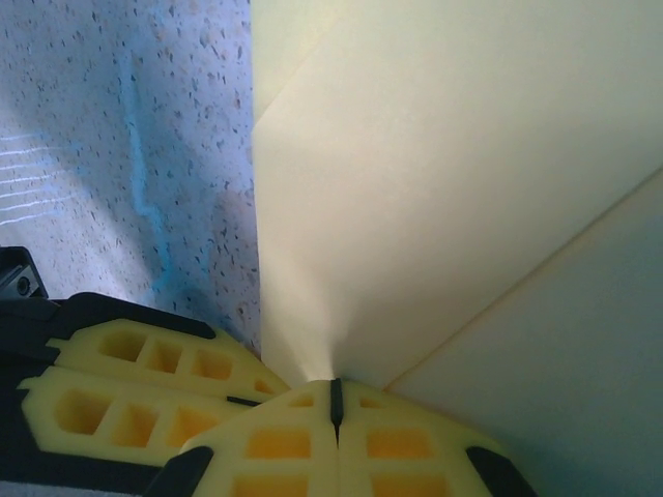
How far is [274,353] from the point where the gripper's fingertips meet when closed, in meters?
0.025

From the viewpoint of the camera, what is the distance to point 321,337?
9.2cm

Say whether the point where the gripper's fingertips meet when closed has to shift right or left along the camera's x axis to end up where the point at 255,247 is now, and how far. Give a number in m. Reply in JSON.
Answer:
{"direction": "left", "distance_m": 0.021}

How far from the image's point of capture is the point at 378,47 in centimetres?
6.0

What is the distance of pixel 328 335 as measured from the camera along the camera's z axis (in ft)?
0.294

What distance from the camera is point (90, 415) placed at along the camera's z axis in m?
0.089

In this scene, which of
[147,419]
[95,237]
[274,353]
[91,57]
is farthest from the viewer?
[95,237]

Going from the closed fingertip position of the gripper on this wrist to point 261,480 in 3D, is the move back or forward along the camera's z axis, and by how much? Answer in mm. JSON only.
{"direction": "back", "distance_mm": 36}

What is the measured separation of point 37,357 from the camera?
0.090 m

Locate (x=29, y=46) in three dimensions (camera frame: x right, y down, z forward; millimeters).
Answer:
(-132, -90, 175)

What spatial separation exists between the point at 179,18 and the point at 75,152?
0.114 metres

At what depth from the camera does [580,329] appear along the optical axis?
0.053 meters

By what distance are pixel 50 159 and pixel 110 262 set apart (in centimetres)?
7.0

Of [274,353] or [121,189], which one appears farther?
[121,189]

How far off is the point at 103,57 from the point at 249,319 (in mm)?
96

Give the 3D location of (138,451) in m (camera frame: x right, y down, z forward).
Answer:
(-0.039, 0.040, 0.080)

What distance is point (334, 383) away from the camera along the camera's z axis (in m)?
0.086

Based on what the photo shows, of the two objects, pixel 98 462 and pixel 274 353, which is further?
pixel 274 353

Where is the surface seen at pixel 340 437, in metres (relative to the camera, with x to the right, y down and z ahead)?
(0.001, 0.030, 0.065)

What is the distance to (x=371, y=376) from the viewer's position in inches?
3.30

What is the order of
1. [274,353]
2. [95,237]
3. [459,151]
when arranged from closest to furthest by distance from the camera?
1. [459,151]
2. [274,353]
3. [95,237]

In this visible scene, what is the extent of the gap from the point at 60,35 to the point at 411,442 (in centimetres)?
17.8

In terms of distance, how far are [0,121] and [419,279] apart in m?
0.314

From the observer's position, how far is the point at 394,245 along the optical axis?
70 mm

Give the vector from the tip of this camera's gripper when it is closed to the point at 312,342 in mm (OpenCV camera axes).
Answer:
(-6, -14, 2)

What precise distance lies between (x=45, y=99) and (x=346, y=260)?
18.5cm

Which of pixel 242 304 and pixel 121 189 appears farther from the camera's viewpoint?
pixel 121 189
